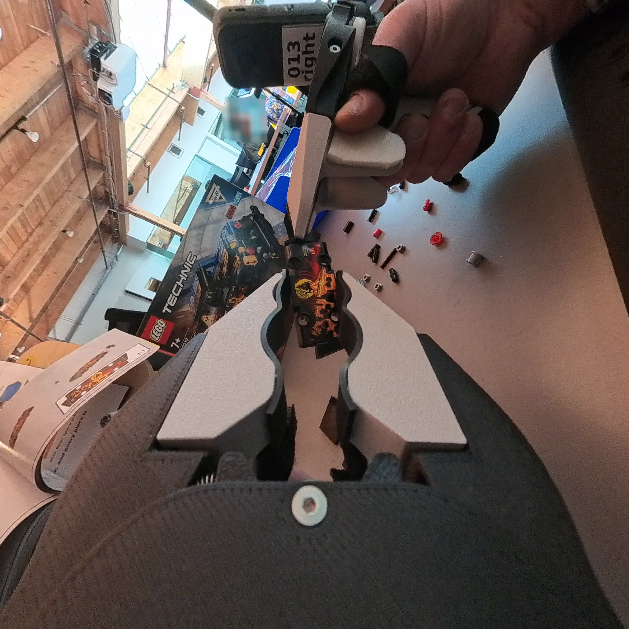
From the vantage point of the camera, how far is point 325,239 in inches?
18.35

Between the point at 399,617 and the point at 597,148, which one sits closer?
the point at 399,617

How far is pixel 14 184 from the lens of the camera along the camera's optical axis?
380.1 cm

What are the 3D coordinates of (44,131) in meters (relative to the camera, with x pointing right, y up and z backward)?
(-3.820, 2.595, -3.976)

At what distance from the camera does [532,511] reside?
54mm

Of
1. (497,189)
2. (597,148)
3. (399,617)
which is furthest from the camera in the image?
(497,189)

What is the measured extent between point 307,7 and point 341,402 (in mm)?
261

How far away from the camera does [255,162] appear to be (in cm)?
319.8

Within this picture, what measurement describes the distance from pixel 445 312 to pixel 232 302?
0.962ft

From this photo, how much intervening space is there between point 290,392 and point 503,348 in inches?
10.15

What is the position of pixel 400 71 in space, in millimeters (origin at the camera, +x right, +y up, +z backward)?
(45, 127, -146)

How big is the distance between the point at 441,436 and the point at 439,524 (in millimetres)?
20

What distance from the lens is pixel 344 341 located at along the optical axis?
10.8cm

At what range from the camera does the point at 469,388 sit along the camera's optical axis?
76 mm

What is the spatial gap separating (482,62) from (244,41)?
0.512 feet

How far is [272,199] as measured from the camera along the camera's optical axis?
477 mm

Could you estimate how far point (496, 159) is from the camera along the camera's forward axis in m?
0.213

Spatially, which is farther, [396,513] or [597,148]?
[597,148]

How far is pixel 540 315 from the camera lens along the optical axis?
0.149 metres

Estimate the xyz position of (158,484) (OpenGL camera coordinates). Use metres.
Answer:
(-0.030, -0.033, -0.056)

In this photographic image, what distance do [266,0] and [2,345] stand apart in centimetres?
652.0

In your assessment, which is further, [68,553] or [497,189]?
[497,189]

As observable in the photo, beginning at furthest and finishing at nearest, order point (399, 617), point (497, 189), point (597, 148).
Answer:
point (497, 189) → point (597, 148) → point (399, 617)
